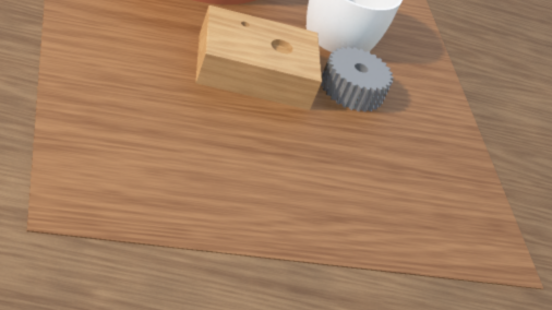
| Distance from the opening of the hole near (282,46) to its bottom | 0.4 cm |
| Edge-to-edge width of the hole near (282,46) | 1.4 cm |
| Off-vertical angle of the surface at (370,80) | 90 deg |
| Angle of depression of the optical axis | 39 deg |
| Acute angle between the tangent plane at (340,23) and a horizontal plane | 85 deg |
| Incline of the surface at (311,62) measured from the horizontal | 0 deg |
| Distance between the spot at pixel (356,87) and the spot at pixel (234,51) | 8.1 cm |
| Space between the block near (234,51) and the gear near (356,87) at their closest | 0.8 cm |
